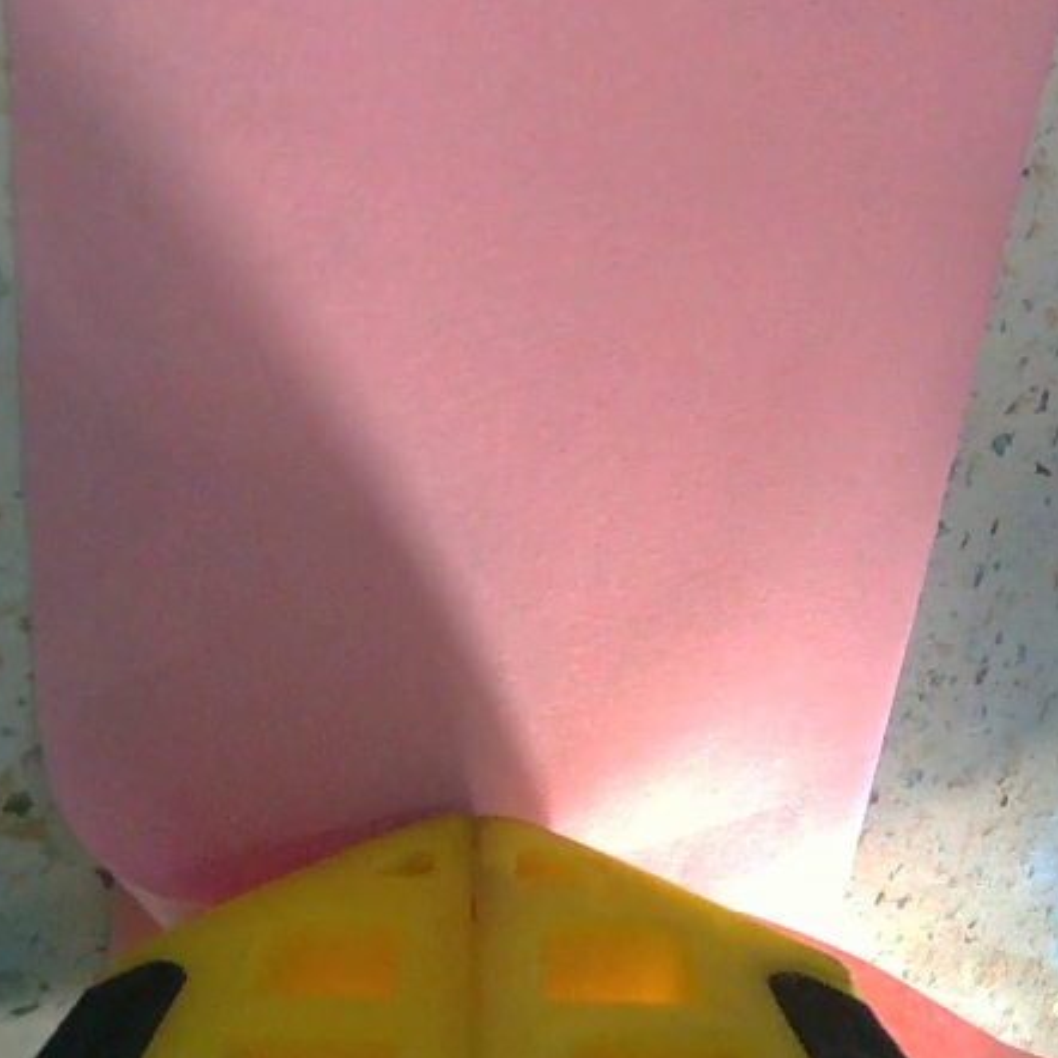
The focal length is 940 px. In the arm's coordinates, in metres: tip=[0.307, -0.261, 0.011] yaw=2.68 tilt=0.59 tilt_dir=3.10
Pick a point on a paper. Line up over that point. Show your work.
Paper: at (484, 386)
Where the gripper would land: (463, 861)
Gap right in the picture ≈ 0.002 m
Gap up in the picture ≈ 0.048 m
Picture right, in the arm's axes = (cos(yaw), sin(yaw)) = (cos(2.68), sin(2.68)) = (-0.895, 0.445)
Picture up, in the arm's axes = (-sin(yaw), cos(yaw)) = (-0.445, -0.895)
Move = gap right · picture right + gap up · picture up = 0.002 · (-0.895, 0.445) + 0.048 · (-0.445, -0.895) = (-0.023, -0.042) m
Goal = tip + move = (0.307, -0.261) + (-0.023, -0.042) = (0.284, -0.303) m
Distance to move = √((-0.023)² + (-0.042)²) = 0.048 m
Lined up already (within 0.02 m)? 0.048 ≥ 0.02, so no
